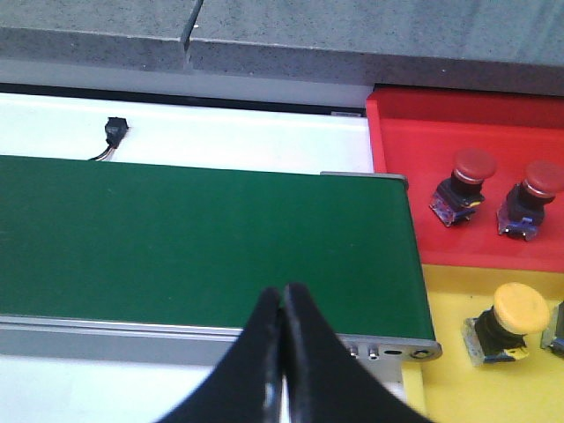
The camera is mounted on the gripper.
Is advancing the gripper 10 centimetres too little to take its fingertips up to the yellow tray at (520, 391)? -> Yes.
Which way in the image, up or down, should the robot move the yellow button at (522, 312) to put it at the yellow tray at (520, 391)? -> Down.
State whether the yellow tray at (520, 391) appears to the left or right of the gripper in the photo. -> Right.
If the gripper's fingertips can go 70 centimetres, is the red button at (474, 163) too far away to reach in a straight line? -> No.
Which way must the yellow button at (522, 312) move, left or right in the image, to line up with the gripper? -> Left.
